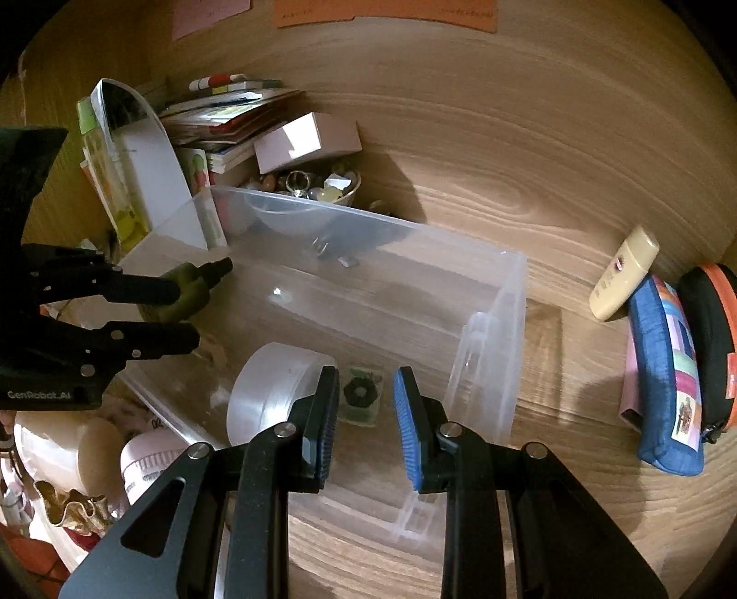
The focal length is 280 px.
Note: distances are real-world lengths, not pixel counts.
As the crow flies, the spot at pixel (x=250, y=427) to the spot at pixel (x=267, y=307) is 5.2 inches.
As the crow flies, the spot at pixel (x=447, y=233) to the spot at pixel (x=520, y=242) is 5.6 inches.
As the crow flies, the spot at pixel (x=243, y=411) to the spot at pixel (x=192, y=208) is 7.5 inches.
